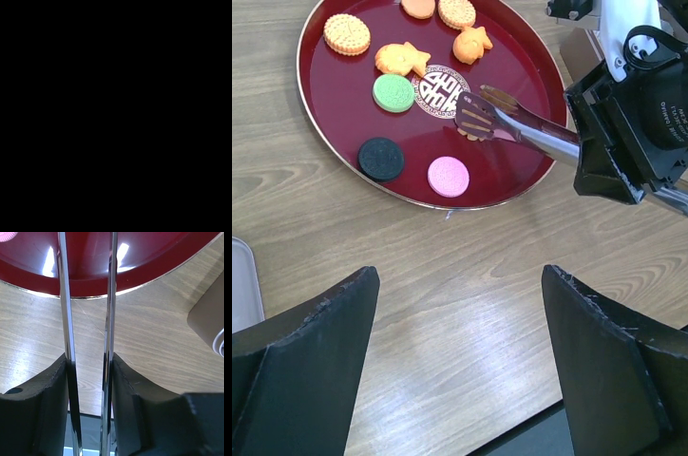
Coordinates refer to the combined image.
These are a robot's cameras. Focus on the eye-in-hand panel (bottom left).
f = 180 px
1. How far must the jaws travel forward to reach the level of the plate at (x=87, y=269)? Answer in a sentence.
Ignoring sideways offset, the plate at (x=87, y=269) is ahead of the fingertips along the tool axis by 9 centimetres.
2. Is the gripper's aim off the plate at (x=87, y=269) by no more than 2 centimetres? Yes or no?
no
